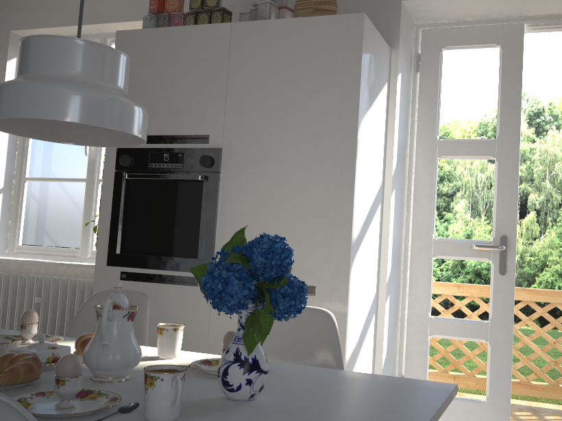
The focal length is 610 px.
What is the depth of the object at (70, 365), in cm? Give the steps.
Endpoints: (55, 365), (82, 365)
True span ≈ 5.1 cm
Span in pixels = 82 - 55 = 27 px
Depth = focal length * true span / span in pixels = 610 * 5.1 / 27 = 115.2 cm
